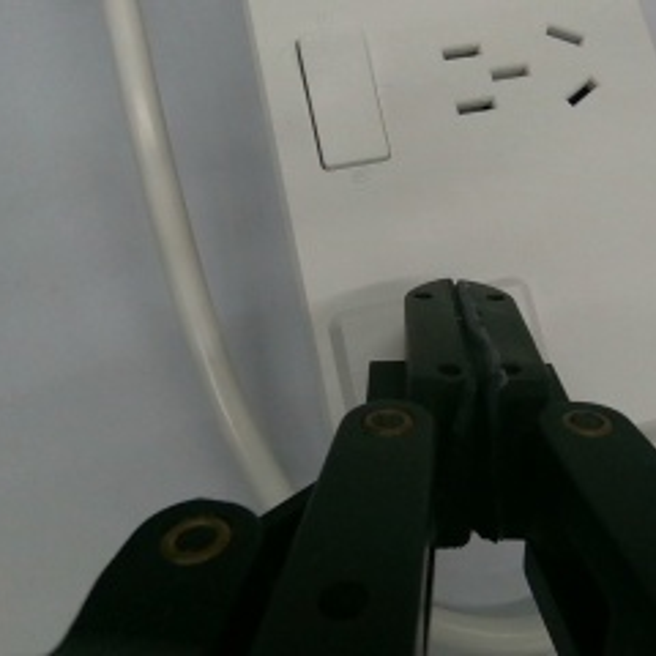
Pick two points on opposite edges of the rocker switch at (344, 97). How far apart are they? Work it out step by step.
Real size: about 1.3 cm
Opposite edges: (310, 105), (374, 91)
Apparent size = sqrt((374 - 310)^2 + (105 - 91)^2) = 66 px
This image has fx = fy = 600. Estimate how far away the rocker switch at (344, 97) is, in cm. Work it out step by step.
Distance from the camera = focal length * real size / apparent size = 600 * 1.3 / 66 = 11.8 cm
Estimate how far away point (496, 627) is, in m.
0.120
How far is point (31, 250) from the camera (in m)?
0.132
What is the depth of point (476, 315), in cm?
9.0
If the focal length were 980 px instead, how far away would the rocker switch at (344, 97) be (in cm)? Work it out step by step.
Distance from the camera = focal length * real size / apparent size = 980 * 1.3 / 66 = 19.3 cm
